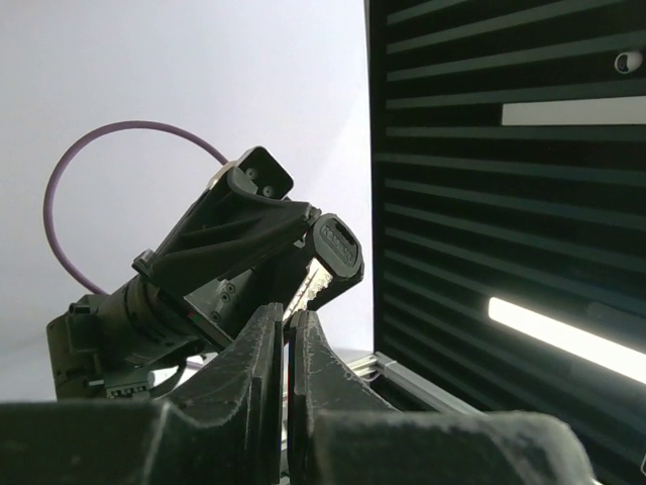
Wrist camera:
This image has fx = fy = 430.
how far apart the spot at (x=312, y=190) and the spot at (x=226, y=122)
[mm]

220

how far apart the spot at (x=360, y=318) and the spot at (x=124, y=25)
[mm]

781

how far apart the spot at (x=219, y=65) and the spot at (x=24, y=194)
[mm]

386

